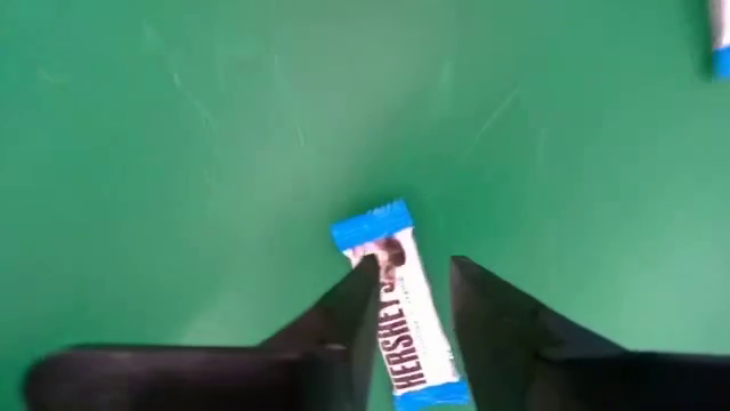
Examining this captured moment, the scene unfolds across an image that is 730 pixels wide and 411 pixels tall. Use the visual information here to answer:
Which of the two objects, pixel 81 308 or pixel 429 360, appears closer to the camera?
pixel 429 360

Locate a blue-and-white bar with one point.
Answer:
(398, 308)

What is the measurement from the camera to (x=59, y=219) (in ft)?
0.543

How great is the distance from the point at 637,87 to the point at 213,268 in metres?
0.204

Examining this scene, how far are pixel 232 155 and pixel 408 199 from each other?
0.080 meters

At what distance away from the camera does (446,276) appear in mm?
168

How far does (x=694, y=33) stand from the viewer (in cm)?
15.7

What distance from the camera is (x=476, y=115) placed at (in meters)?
0.161

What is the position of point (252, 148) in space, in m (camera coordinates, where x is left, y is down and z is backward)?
(0.051, -0.027, -0.162)

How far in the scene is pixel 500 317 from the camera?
68mm

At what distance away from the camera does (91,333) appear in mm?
171

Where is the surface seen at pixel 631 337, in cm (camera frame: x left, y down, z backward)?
(-12.3, 6.0, -17.1)

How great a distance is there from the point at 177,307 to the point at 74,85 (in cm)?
10.8

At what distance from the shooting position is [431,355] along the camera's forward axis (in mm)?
149

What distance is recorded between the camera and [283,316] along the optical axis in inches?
6.69

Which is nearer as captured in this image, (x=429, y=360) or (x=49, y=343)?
(x=429, y=360)

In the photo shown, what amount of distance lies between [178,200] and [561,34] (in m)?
0.183
